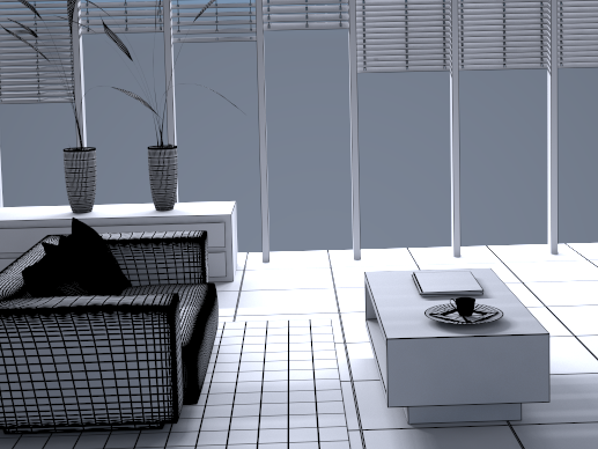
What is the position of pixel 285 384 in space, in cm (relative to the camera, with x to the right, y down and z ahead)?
(-6, 73, 475)

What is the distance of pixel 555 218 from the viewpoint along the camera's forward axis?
24.1 ft

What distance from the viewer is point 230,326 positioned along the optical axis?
573cm

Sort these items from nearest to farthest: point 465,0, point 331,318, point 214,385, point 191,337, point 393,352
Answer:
point 393,352
point 191,337
point 214,385
point 331,318
point 465,0

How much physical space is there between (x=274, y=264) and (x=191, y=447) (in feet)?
10.8

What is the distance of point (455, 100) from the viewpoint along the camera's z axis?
23.6 ft

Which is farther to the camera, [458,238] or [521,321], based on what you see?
[458,238]

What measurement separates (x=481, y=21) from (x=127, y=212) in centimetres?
285

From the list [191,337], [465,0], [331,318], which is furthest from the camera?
[465,0]

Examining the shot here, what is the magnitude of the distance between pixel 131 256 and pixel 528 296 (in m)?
2.42

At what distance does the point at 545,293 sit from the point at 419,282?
1.71 m

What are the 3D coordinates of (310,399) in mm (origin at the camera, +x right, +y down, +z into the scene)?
(53, 761, 4545)

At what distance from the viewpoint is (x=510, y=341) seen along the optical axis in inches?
161

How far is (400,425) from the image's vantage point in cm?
423

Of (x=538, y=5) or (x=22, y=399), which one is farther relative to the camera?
(x=538, y=5)

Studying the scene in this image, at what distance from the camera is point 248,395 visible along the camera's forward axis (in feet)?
15.2

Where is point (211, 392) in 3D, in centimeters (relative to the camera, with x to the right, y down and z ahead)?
(-39, 75, 467)

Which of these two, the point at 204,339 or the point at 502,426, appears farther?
the point at 204,339

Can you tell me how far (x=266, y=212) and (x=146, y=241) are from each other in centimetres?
200

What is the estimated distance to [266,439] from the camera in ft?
13.5

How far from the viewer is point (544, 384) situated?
4.11 m

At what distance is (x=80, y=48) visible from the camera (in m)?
7.14

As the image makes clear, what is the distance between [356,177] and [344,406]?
306 cm
